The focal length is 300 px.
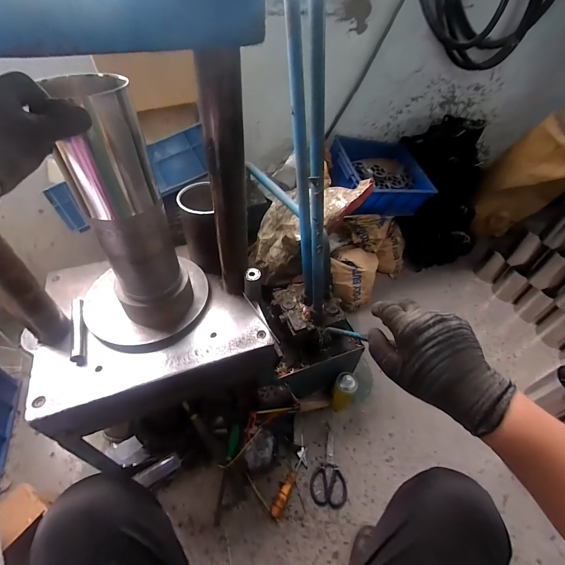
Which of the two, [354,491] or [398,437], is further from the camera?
[398,437]

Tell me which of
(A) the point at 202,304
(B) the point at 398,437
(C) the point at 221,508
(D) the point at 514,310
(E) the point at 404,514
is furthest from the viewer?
(D) the point at 514,310

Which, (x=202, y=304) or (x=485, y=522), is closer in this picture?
(x=485, y=522)

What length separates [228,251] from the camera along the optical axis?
0.65 meters

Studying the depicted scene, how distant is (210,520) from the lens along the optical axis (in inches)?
30.81

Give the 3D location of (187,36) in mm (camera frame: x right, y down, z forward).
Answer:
(-116, -302, 369)

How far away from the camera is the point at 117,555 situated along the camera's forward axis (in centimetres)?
39.7

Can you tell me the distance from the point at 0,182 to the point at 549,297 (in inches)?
63.06

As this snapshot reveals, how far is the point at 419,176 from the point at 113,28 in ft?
4.04

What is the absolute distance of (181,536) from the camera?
76.0 cm

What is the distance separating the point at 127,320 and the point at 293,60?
593mm

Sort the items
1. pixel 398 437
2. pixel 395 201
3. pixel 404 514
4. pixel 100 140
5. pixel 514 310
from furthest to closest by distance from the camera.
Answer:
pixel 514 310, pixel 395 201, pixel 398 437, pixel 404 514, pixel 100 140

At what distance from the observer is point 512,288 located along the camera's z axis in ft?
4.36

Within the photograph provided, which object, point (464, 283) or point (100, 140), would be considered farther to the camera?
point (464, 283)

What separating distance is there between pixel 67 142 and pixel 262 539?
3.059ft

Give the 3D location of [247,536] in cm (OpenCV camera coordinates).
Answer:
(-8.7, 63.8, 77.0)

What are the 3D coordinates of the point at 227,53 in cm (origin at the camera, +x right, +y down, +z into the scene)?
(-7.3, -30.4, 40.0)

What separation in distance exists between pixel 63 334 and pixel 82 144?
412 mm

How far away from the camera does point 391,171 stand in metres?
1.22

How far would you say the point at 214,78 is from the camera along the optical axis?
1.360ft

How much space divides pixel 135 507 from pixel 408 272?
1351mm

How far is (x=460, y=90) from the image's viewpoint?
132.8 centimetres

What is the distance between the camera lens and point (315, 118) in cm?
50.8
